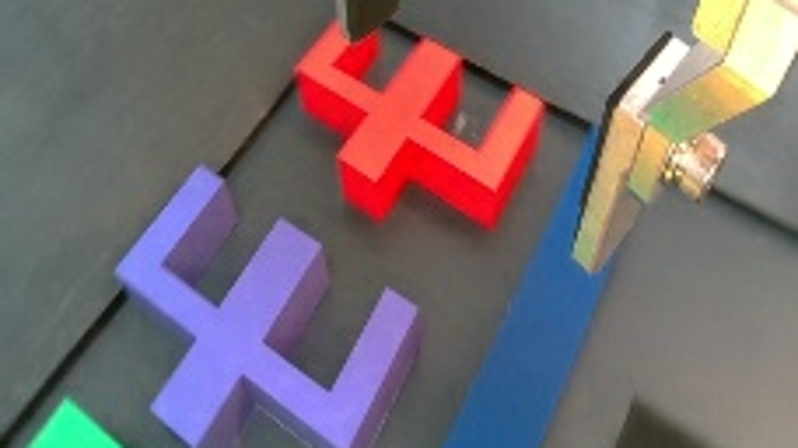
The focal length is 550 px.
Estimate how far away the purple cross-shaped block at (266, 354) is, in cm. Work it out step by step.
True size: about 16.0 cm
Opposite edges: (123, 260), (380, 430)
Apparent size = sqrt((380 - 123)^2 + (430 - 260)^2) = 308 px
Depth = focal length * true size / apparent size = 550 * 16.0 / 308 = 28.6 cm
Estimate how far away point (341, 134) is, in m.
0.386
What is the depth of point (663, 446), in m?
0.252
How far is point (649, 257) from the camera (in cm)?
33.7
